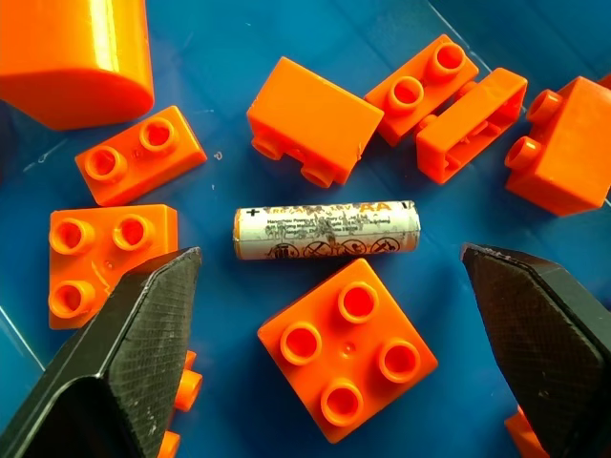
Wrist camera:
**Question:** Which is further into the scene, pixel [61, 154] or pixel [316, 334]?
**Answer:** pixel [61, 154]

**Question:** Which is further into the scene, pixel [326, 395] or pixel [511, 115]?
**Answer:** pixel [511, 115]

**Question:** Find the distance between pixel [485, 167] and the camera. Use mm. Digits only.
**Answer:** 113

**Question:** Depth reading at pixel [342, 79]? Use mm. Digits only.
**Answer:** 116

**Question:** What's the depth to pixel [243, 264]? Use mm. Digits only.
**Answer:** 106

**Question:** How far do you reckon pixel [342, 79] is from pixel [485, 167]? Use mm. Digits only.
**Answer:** 51

